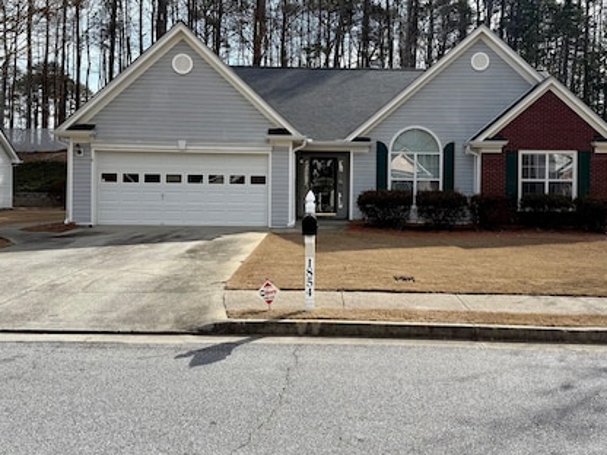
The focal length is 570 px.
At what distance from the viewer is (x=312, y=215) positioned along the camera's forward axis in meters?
7.28

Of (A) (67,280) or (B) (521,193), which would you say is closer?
(A) (67,280)

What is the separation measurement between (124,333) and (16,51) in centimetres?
736

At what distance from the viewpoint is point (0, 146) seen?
97.9ft

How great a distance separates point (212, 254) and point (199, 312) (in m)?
4.81

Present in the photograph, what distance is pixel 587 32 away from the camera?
38.2 meters

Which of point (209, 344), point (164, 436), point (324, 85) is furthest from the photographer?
point (324, 85)

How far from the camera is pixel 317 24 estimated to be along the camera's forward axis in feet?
124

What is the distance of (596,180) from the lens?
1712cm

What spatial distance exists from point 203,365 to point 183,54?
13.5m

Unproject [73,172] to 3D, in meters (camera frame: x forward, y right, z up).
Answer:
(17.09, -6.70, 1.63)

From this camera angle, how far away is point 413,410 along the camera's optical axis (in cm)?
430

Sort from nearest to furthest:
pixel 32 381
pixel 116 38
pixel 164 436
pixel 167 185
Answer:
1. pixel 164 436
2. pixel 32 381
3. pixel 167 185
4. pixel 116 38

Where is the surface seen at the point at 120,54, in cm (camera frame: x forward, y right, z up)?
(4118, -1312, 1247)

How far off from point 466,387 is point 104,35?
139 ft

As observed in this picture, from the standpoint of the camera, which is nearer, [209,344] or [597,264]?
[209,344]

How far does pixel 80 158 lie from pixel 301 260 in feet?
29.6

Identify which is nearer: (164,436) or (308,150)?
(164,436)

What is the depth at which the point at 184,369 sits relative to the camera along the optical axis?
5.29 meters

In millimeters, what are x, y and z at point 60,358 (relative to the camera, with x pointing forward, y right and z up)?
(5701, -2309, -1237)

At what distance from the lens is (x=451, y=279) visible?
31.1 ft

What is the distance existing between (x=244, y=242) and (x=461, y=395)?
31.5 feet

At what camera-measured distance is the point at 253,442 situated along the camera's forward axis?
3.79 m
